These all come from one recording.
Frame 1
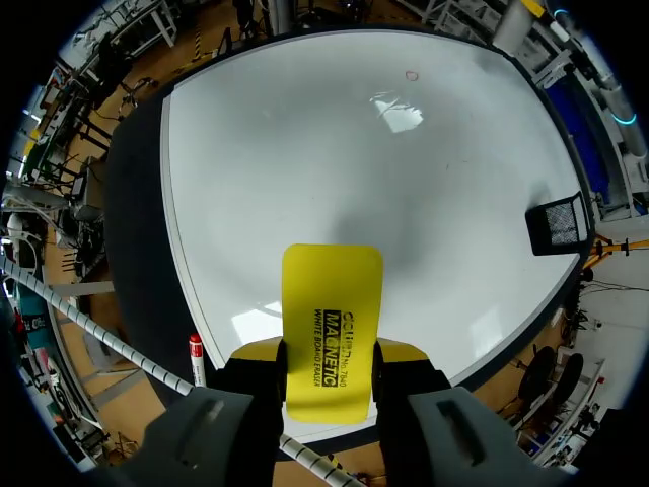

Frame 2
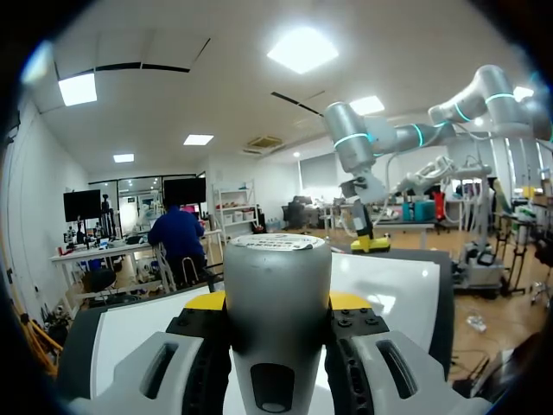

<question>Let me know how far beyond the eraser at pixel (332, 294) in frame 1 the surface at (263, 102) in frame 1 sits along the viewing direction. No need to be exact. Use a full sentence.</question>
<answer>The surface at (263, 102) in frame 1 is more remote from the camera than the eraser at pixel (332, 294) in frame 1 by 120 mm.</answer>
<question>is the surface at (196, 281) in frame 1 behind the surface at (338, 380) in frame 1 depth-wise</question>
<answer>yes</answer>
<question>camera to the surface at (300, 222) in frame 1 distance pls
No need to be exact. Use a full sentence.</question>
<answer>Measured from the camera, the surface at (300, 222) in frame 1 is 210 mm away.</answer>
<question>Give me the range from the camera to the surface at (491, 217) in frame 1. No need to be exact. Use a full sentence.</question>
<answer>Along the camera's viewing axis, the surface at (491, 217) in frame 1 is 220 mm out.</answer>
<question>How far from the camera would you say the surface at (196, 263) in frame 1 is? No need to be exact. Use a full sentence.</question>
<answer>The picture puts the surface at (196, 263) in frame 1 at a depth of 203 mm.</answer>
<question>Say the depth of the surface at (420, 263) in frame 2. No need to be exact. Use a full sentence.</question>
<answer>Along the camera's viewing axis, the surface at (420, 263) in frame 2 is 474 mm out.</answer>
